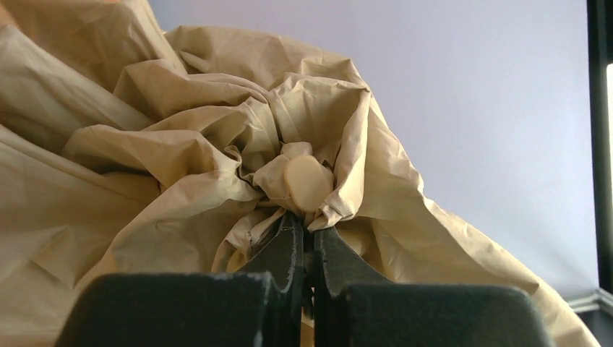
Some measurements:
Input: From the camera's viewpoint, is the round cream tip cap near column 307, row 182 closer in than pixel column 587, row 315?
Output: Yes.
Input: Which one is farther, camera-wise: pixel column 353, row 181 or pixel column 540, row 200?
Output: Pixel column 540, row 200.
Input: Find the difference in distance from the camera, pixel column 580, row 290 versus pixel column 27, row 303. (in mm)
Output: 658 mm.
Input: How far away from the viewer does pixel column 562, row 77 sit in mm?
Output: 695 mm.
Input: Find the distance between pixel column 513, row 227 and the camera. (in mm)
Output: 761 mm.
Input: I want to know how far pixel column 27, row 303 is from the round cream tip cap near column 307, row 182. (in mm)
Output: 155 mm.
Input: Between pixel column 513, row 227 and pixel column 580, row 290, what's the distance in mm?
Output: 278 mm.
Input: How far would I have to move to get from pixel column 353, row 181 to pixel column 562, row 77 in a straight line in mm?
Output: 826 mm.
